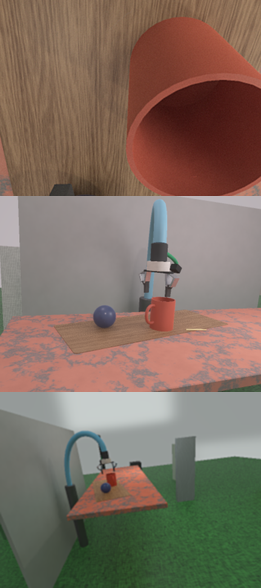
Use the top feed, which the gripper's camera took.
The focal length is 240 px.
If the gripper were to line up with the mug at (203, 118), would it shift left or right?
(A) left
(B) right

(B)

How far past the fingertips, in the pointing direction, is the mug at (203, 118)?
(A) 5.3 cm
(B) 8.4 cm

(B)

